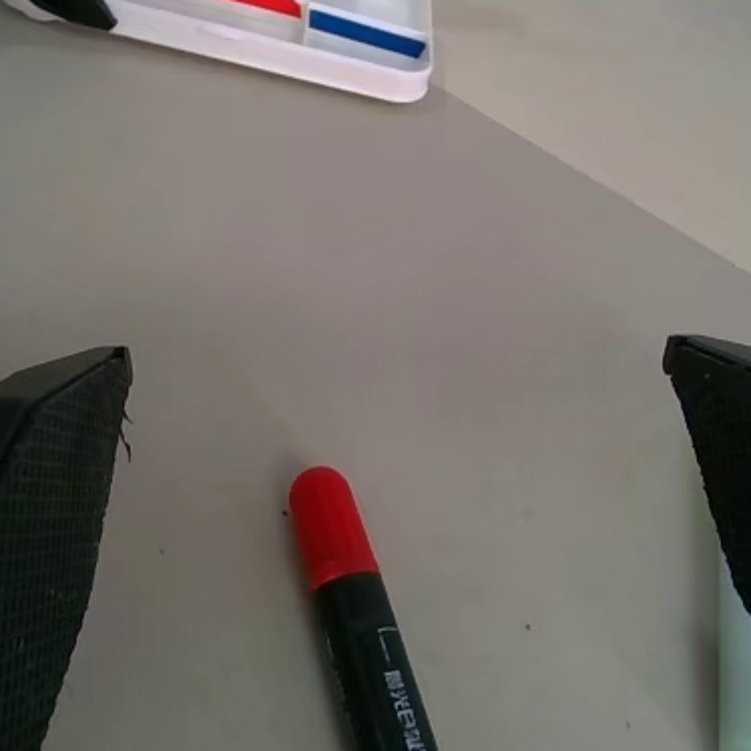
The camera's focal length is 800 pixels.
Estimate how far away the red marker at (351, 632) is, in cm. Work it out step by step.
Actual size ≈ 1.7 cm
Edge pixels: (325, 641), (394, 618)
Size in pixels = √((394 - 325)² + (641 - 618)²) = 73 px
Depth = focal length × actual size / size in pixels = 800 × 1.7 / 73 = 18.6 cm
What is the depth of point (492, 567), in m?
0.219
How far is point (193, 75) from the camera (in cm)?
34.3
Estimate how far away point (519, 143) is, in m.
0.384
